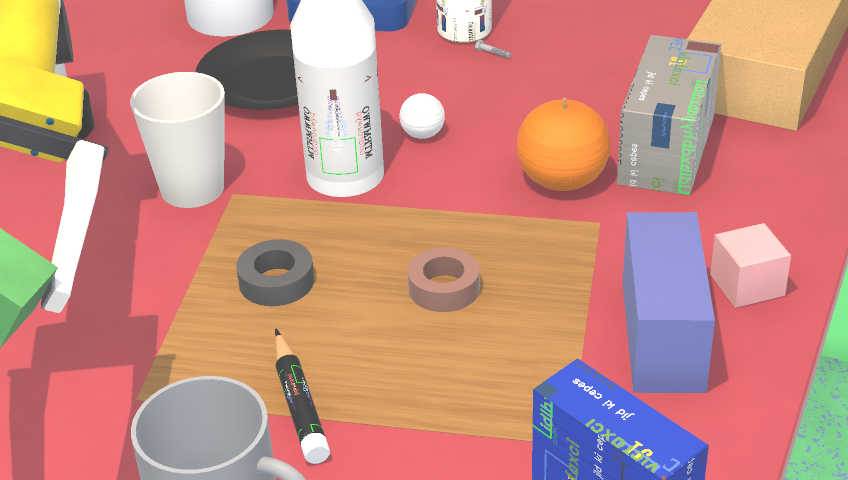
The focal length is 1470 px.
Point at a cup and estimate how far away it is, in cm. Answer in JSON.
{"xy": [184, 142], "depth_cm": 118.1}
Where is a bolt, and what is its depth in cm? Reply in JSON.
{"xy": [491, 49], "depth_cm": 140.4}
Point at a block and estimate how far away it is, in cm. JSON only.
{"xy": [667, 303], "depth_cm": 100.9}
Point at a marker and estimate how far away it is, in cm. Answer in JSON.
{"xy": [300, 403], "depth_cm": 101.7}
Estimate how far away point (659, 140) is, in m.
1.195
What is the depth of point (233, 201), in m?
1.235
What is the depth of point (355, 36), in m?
1.149
